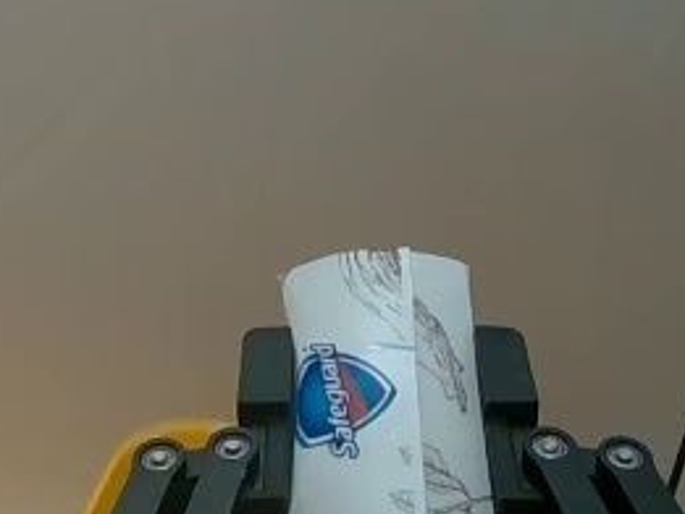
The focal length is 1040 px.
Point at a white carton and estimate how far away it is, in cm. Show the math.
Location: (368, 436)
Opposite edges: (297, 419), (477, 409)
Apparent size = √((477 − 297)² + (419 − 409)²) = 180 px
Real size ≈ 2.7 cm
Depth = focal length × real size / apparent size = 1040 × 2.7 / 180 = 15.6 cm
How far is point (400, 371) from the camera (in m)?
0.155
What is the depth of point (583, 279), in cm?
41.5
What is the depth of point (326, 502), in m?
0.146
